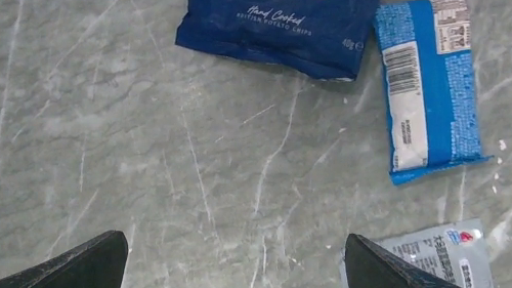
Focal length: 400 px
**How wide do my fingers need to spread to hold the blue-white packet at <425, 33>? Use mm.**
53 millimeters

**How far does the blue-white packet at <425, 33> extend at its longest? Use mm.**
111 millimeters

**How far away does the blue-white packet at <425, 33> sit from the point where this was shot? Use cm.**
25.5 centimeters

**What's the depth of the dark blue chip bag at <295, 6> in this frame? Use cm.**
26.6 centimeters

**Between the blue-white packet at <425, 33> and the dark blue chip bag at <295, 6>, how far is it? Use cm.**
8.6 centimeters

